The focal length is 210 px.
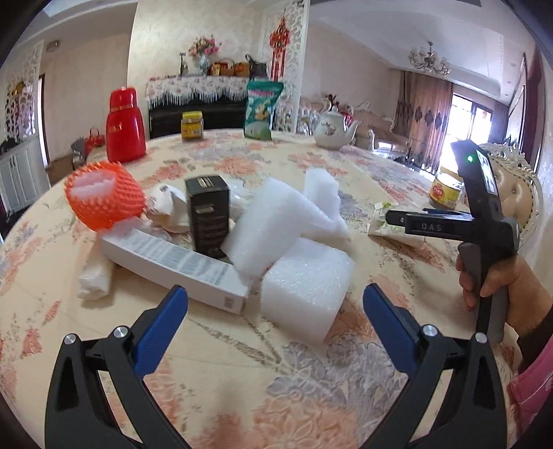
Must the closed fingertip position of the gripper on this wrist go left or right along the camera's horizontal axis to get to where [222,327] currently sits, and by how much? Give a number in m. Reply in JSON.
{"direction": "left", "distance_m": 0.044}

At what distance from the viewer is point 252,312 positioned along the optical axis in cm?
17.5

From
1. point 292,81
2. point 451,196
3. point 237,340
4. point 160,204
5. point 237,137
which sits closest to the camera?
point 237,340

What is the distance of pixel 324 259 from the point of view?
0.543ft

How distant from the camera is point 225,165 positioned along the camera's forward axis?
489 mm

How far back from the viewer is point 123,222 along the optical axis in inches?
7.49

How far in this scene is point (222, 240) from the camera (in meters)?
0.21

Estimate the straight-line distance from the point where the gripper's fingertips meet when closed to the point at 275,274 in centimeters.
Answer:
1.8

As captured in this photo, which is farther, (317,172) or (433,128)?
(433,128)

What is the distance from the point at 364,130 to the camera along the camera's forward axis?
11.382 ft

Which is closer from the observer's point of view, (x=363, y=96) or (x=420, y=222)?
(x=420, y=222)

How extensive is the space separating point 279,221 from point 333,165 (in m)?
0.47

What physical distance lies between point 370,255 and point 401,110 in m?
5.76

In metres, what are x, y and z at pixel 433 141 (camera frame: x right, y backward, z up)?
(3.663, -3.667, 2.005)

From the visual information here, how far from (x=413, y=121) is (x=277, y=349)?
18.849ft

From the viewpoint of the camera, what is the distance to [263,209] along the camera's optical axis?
17.1 cm

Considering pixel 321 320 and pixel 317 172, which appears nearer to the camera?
pixel 321 320

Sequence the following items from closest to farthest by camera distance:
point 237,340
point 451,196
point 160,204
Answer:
point 237,340 < point 160,204 < point 451,196

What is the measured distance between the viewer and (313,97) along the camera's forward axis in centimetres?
321.6

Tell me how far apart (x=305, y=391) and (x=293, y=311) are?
6.4cm

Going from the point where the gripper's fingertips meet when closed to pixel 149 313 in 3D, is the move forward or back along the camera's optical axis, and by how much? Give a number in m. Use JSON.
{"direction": "back", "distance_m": 0.053}

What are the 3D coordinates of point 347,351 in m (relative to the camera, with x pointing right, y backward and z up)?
(0.058, -0.147, -0.102)

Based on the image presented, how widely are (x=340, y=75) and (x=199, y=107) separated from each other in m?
2.93

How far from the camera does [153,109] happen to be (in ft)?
5.74

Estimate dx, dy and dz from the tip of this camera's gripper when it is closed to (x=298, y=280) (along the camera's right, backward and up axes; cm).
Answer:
(1.6, -1.4, -0.2)

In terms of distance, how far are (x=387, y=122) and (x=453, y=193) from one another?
17.638ft

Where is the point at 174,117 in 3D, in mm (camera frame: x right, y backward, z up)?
(-1071, -1856, 1158)
